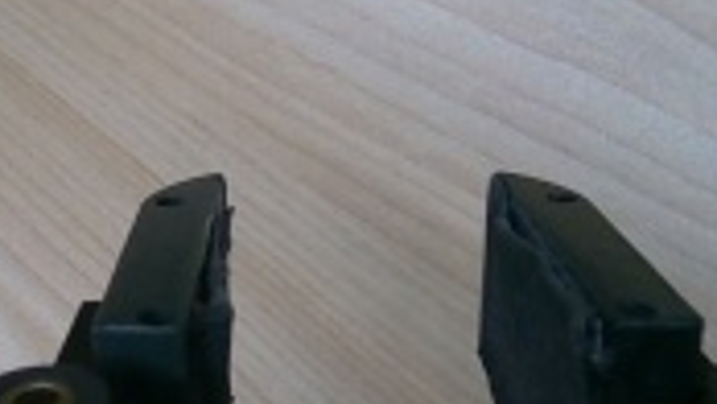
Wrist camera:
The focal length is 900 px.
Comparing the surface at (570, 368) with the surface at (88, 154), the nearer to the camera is the surface at (570, 368).
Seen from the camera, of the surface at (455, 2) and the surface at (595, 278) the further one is the surface at (455, 2).
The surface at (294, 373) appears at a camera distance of 15.8 cm.
